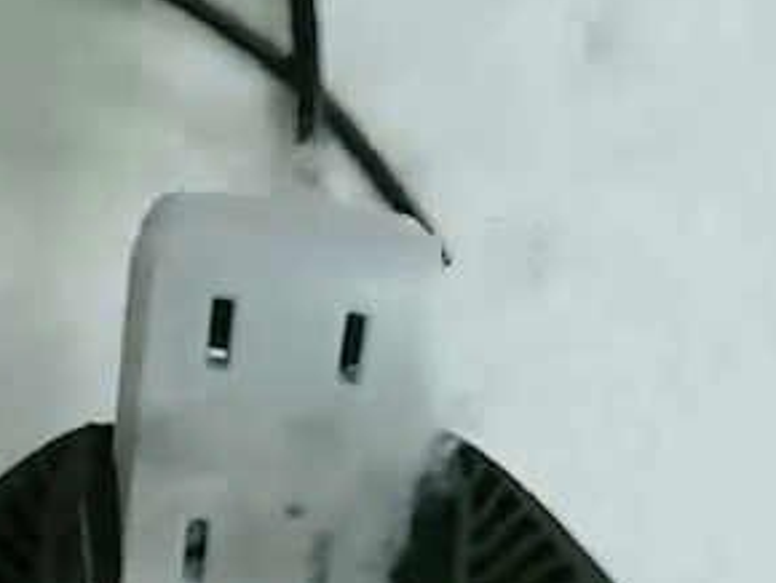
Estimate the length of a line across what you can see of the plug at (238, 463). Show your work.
Actual span ≈ 3.2 cm
Edges: (117, 458), (422, 472)
Span in pixels = √((422 - 117)² + (472 - 458)²) = 305 px
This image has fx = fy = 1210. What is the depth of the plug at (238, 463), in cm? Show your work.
Depth = focal length · actual span / span in pixels = 1210 · 3.2 / 305 = 12.7 cm
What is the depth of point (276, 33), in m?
0.19
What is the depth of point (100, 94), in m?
0.20
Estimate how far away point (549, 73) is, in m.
0.19
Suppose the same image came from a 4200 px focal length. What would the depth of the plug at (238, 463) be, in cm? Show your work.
Depth = focal length · actual span / span in pixels = 4200 · 3.2 / 305 = 44.1 cm
